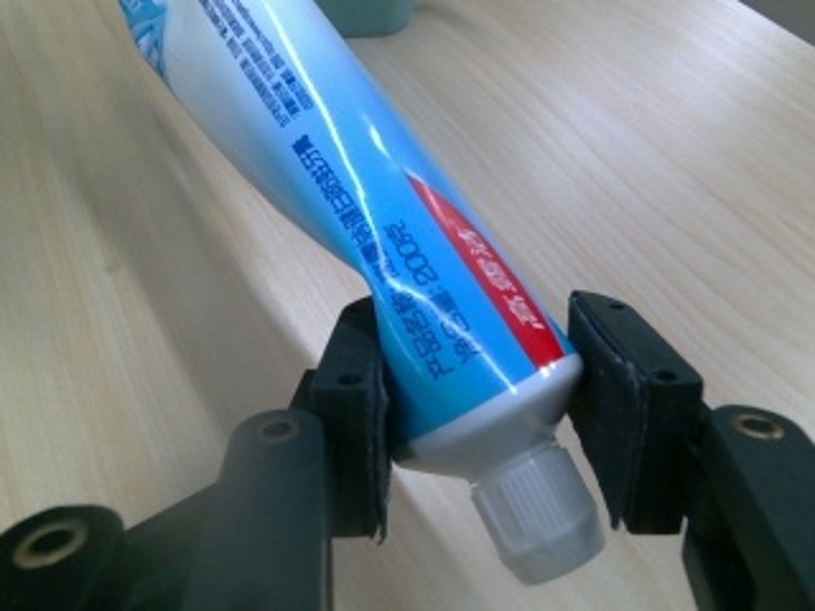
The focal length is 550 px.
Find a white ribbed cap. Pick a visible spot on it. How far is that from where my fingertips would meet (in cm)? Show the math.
Where the fingertips would meet: at (475, 347), depth ≈ 11.2 cm
White ribbed cap: at (533, 500), depth ≈ 8.5 cm
Ahead = object depth - fingertip depth = 8.5 - 11.2 = -2.7 cm
Right of the fingertips ≈ 0.7 cm
Down from the fingertips ≈ 2.1 cm
Total distance = sqrt(ahead^2 + right^2 + down^2) = sqrt((-2.7)^2 + 0.7^2 + 2.1^2) = 3.5 cm
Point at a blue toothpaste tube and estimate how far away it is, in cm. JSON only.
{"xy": [255, 62], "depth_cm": 9.4}
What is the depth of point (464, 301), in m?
0.088
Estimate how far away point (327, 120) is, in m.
0.093
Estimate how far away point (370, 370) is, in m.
0.082
